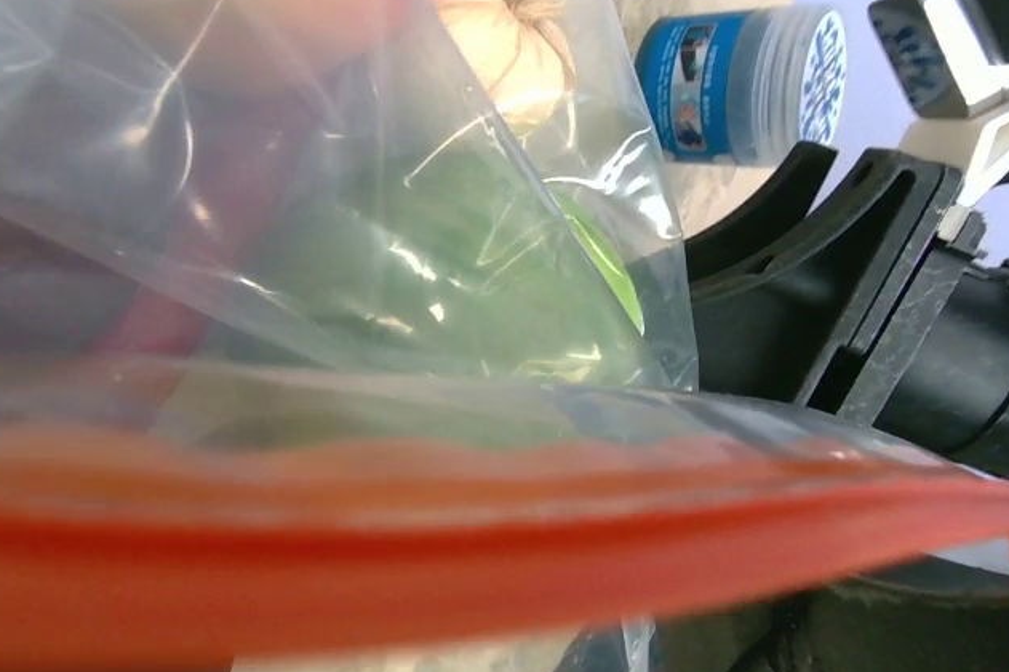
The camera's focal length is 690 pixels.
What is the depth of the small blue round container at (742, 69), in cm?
28.1
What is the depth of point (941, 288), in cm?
17.1
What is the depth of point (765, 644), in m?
0.076
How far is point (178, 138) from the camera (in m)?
0.158
